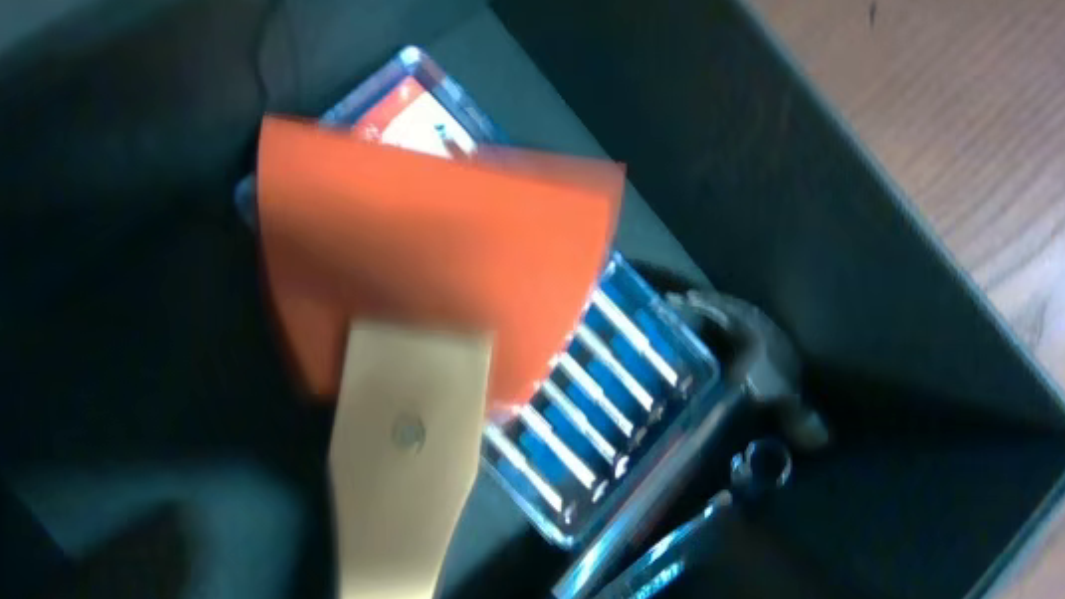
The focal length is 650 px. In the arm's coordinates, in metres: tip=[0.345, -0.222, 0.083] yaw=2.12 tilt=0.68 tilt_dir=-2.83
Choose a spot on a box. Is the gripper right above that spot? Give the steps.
Box: pixel (58, 399)
Spot straight below the gripper: (407, 508)
Error right in the image: about -0.086 m
Error up in the image: about 0.023 m
Image right, in the arm's axes = (cos(yaw), sin(yaw)) = (cos(2.12), sin(2.12)) = (-0.522, 0.853)
Image up, in the arm's axes = (-sin(yaw), cos(yaw)) = (-0.853, -0.522)
Move = error right * image right + error up * image up = -0.086 * (-0.522, 0.853) + 0.023 * (-0.853, -0.522) = (0.025, -0.085) m
Goal = tip + move = (0.345, -0.222) + (0.025, -0.085) = (0.370, -0.307) m
Distance to move = sqrt(0.025^2 + (-0.085)^2) = 0.089 m
Lined up (within 0.02 m)? 0.089 >= 0.02, so no
